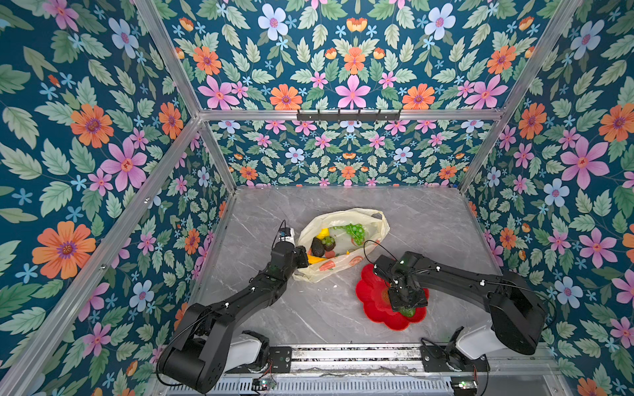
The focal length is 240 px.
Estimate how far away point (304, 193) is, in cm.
120.9
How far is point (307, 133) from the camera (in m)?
1.040
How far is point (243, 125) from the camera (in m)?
1.002
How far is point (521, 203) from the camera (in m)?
0.893
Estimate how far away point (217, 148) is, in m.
1.074
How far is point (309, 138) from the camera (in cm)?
105.2
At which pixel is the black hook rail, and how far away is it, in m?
(339, 116), 0.939 m
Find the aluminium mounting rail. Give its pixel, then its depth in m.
(309, 371), 0.737 m
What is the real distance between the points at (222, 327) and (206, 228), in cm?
73.7
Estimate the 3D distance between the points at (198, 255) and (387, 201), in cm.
86.9
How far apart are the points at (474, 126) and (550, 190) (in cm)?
38.7
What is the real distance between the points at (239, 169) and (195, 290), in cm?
57.3
